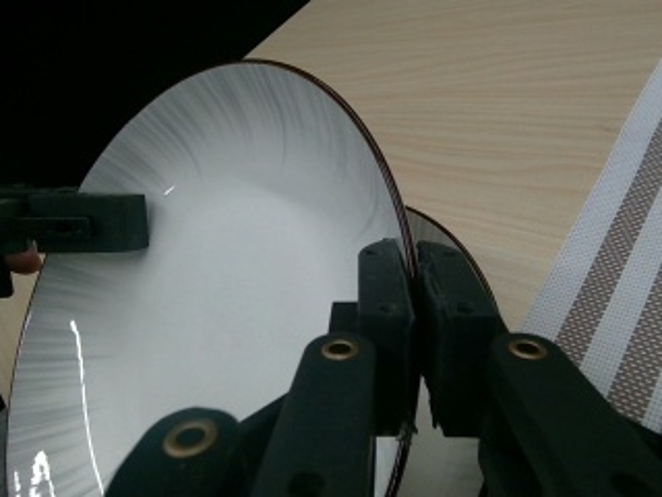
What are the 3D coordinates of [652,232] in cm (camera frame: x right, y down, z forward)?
(13.0, -0.6, 17.0)

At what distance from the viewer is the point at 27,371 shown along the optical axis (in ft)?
0.635

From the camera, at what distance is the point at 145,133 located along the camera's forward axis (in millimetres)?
191

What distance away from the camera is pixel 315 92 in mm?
131

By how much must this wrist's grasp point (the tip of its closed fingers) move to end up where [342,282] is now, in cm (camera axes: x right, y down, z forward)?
(-1.4, 0.4, 2.7)

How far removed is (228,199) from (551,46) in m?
0.244

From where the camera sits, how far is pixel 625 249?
171 millimetres

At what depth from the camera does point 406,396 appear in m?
0.077

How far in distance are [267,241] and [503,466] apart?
0.122 m

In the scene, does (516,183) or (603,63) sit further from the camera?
(603,63)

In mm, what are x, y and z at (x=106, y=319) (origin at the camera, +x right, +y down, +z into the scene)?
(-98, 31, 205)

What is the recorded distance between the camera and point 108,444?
0.606 ft

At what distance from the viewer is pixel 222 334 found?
0.175 metres

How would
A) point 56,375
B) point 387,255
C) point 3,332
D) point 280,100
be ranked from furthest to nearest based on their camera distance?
point 3,332 → point 56,375 → point 280,100 → point 387,255

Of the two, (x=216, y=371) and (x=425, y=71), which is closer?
(x=216, y=371)

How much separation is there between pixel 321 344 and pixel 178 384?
0.427ft

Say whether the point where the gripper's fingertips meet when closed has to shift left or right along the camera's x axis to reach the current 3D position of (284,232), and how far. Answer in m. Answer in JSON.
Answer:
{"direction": "left", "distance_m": 0.035}

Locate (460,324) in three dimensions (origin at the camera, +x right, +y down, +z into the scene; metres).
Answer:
(0.022, 0.013, 0.073)

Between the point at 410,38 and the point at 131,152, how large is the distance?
288 mm

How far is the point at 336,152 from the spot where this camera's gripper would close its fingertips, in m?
0.047

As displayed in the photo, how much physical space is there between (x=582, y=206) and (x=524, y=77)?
0.404ft

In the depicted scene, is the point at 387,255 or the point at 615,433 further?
the point at 387,255

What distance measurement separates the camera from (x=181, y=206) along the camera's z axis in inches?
7.68

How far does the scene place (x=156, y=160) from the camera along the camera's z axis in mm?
193

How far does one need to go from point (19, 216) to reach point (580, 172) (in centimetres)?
24.2

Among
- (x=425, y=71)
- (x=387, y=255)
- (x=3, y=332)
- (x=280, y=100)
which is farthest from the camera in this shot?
(x=3, y=332)

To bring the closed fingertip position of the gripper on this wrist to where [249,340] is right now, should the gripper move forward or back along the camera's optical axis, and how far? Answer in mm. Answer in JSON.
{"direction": "forward", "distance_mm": 55}
